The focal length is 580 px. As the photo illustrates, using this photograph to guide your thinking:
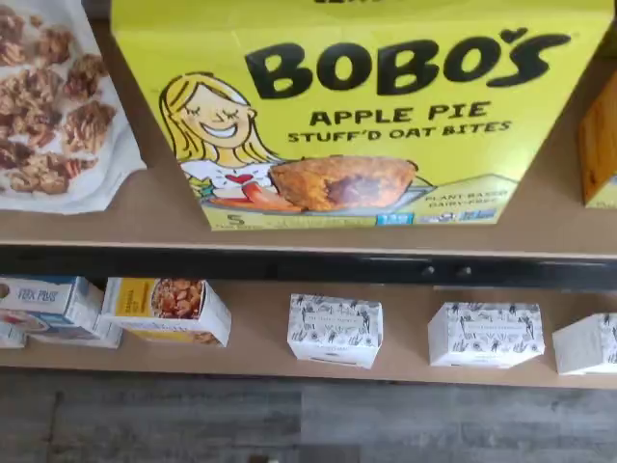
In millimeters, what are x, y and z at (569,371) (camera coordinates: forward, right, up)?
(863, 372, -191)

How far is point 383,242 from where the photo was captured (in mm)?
313

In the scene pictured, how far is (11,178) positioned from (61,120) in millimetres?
47

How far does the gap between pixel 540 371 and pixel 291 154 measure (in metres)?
0.801

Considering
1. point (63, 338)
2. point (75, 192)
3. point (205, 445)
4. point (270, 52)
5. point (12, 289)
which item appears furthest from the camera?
point (205, 445)

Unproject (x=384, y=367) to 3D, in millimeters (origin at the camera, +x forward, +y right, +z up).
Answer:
(927, 108, -200)

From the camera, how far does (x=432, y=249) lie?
31.2 centimetres

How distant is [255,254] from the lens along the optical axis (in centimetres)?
32.7

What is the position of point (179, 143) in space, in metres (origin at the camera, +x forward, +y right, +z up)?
(0.238, -0.056, 0.040)

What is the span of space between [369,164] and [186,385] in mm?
844

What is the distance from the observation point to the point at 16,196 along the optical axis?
30.1cm

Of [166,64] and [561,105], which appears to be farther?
[561,105]

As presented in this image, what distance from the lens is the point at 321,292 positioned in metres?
0.974

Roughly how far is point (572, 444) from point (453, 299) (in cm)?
29.6

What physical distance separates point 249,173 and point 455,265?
13.7 cm

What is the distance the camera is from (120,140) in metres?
0.307

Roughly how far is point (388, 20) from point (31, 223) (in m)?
0.240

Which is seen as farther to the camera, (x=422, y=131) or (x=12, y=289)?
(x=12, y=289)

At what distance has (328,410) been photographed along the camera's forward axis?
97.9cm

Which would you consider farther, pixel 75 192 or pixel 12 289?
pixel 12 289

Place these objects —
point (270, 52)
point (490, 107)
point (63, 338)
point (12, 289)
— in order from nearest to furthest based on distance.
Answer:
1. point (270, 52)
2. point (490, 107)
3. point (12, 289)
4. point (63, 338)

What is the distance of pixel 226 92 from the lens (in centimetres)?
20.5

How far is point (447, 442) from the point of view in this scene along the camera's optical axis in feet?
3.124
